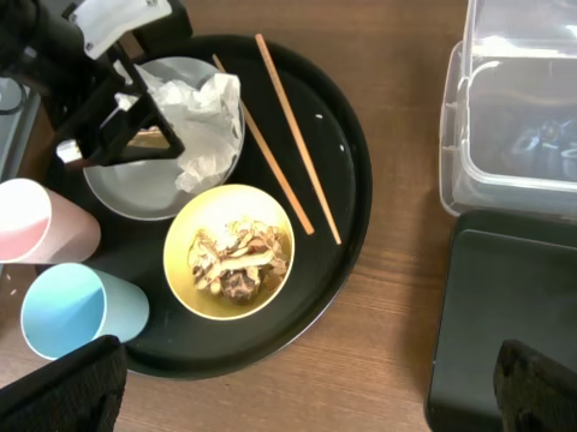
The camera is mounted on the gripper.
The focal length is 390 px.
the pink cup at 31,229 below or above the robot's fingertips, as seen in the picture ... above
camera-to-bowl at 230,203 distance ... 14.5 inches
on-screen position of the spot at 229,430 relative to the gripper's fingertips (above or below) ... below
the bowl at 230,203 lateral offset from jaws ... 3.0 inches to the left
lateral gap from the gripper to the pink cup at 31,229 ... 10.6 inches to the left
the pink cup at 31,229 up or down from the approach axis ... down
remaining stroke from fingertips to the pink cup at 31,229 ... 10.3 inches
